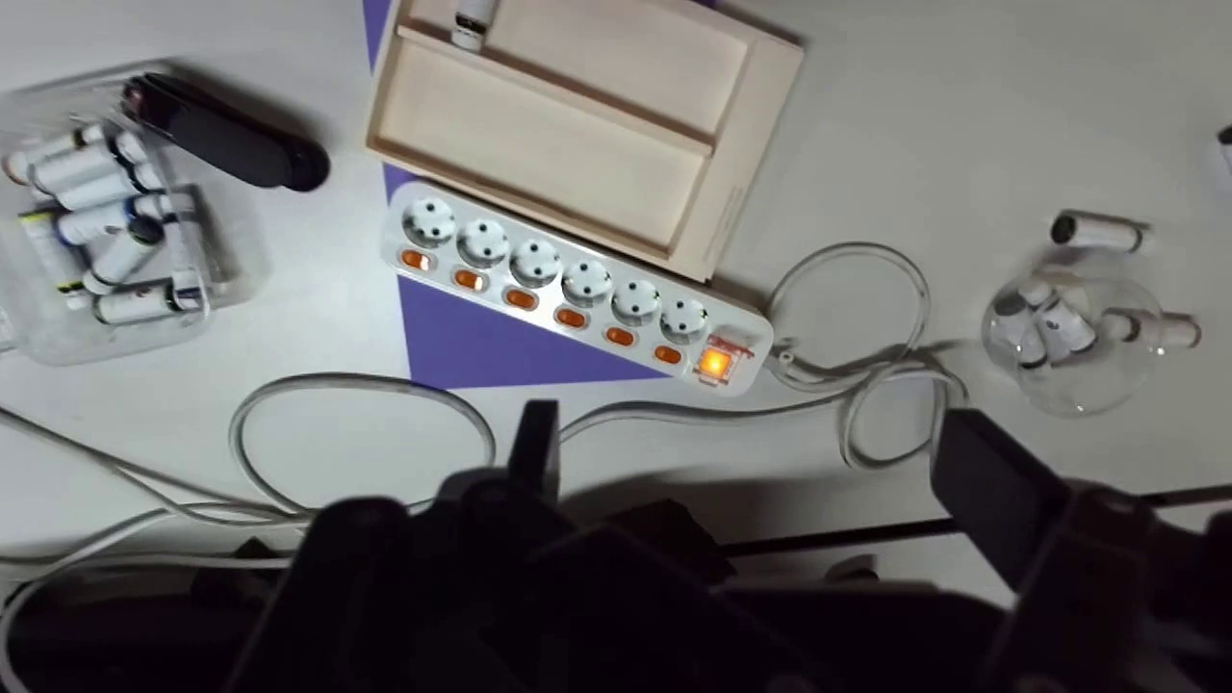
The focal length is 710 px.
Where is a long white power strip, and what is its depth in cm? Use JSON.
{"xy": [555, 293], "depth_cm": 55.0}
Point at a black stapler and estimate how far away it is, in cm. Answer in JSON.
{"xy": [227, 135], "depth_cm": 50.6}
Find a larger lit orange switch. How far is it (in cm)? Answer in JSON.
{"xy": [715, 363], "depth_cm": 57.4}
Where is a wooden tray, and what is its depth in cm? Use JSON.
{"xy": [539, 145], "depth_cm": 54.8}
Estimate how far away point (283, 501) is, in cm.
63.7
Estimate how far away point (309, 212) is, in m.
0.559
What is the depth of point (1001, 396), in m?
0.644
